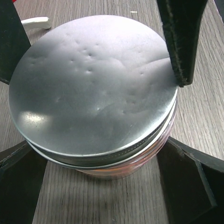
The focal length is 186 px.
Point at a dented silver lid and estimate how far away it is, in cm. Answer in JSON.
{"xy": [93, 85], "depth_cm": 8.3}
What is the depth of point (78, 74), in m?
0.087
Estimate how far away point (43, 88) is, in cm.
8.7
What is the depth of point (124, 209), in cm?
13.5
